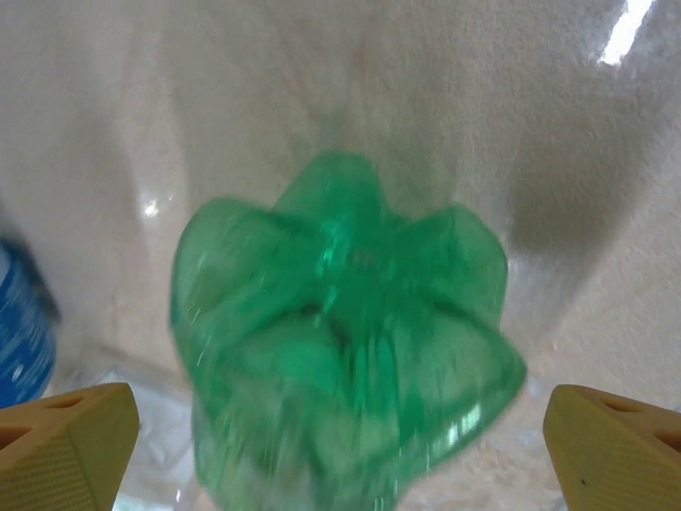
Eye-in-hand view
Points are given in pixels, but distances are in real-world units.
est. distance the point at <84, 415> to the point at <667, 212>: 0.127 metres
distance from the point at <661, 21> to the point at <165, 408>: 0.205 metres
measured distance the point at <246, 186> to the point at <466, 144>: 0.055 metres
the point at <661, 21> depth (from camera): 0.072 metres
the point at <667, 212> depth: 0.092 metres
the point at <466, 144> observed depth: 0.091 metres
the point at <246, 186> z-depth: 0.109 metres
